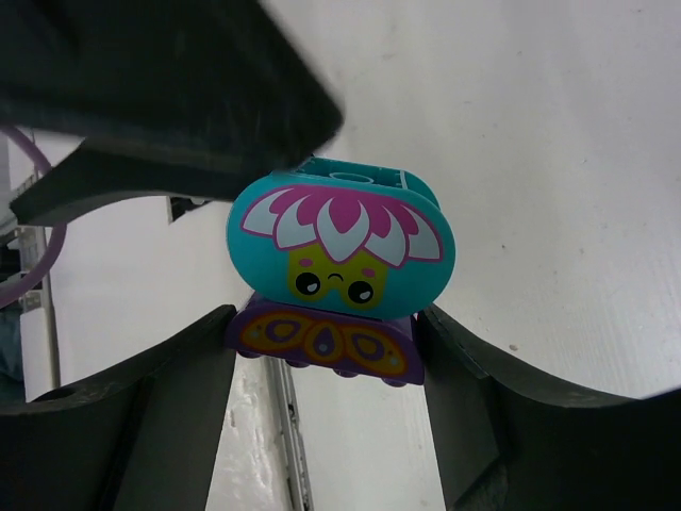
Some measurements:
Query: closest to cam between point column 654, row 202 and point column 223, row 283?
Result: point column 654, row 202
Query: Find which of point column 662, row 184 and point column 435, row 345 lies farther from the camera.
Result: point column 662, row 184
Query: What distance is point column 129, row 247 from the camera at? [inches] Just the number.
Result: 22.0
